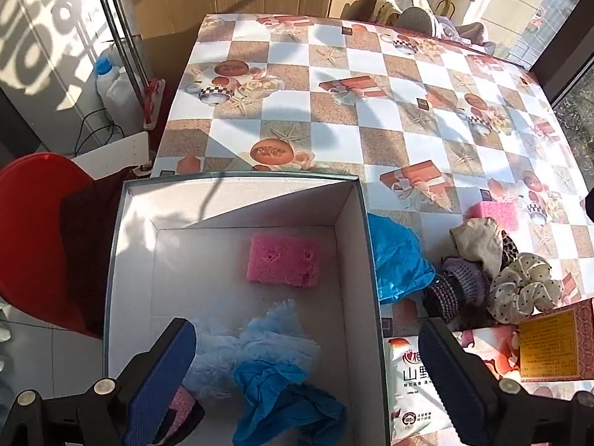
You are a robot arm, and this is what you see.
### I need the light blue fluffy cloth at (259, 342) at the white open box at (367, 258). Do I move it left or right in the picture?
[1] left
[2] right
[2]

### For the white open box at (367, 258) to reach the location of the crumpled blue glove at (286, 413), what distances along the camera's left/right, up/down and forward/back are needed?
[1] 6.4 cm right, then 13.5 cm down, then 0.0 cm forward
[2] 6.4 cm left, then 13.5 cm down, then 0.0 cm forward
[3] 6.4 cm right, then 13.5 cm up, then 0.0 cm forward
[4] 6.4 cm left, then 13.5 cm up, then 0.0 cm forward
[2]

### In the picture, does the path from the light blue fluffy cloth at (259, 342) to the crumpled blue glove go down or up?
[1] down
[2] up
[1]

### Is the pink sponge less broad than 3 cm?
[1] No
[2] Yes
[1]

